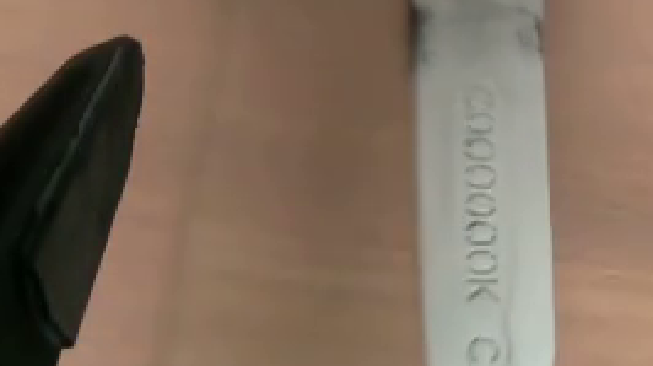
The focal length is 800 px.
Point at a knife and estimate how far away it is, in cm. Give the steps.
Position in the image: (487, 298)
Endpoints: (415, 95), (543, 96)
Size in the image = √((543 − 415)² + (96 − 95)²) = 128 px
Physical size ≈ 4.5 cm
Distance = focal length × physical size ÷ size in the image = 800 × 4.5 ÷ 128 = 28.1 cm
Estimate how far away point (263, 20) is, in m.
0.301
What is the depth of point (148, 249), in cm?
27.3
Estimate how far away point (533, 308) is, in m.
0.257
